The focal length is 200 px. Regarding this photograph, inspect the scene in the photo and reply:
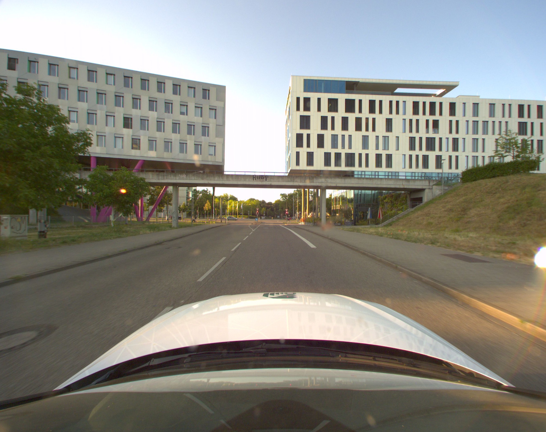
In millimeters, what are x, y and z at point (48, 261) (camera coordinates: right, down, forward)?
(-7488, 1513, 6708)

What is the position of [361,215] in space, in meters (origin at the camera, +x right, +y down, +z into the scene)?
(19.47, 0.23, 47.14)

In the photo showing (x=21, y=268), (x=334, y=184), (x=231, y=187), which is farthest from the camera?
(x=231, y=187)

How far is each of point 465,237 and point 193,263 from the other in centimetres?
1331

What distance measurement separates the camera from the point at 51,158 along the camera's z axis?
8.98 metres

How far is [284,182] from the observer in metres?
27.1

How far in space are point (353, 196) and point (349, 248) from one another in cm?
3257

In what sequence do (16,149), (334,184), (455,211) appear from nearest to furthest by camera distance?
1. (16,149)
2. (455,211)
3. (334,184)

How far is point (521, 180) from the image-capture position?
18.2 metres

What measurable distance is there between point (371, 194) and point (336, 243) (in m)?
41.4

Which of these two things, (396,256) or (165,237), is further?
(165,237)

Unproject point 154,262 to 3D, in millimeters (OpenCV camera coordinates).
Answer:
(-4084, 1589, 6834)

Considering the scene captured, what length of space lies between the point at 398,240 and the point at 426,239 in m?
1.33

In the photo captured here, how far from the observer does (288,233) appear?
18.2 m

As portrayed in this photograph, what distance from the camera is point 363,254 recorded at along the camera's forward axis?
7800 mm

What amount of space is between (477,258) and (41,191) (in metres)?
18.2

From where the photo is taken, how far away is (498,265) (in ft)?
17.3

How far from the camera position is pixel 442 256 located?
6.53 meters

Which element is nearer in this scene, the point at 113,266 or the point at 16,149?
the point at 113,266

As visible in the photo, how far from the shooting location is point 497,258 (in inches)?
243

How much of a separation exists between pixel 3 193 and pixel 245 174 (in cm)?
2042

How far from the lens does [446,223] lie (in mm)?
17953

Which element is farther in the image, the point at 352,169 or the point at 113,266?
the point at 352,169
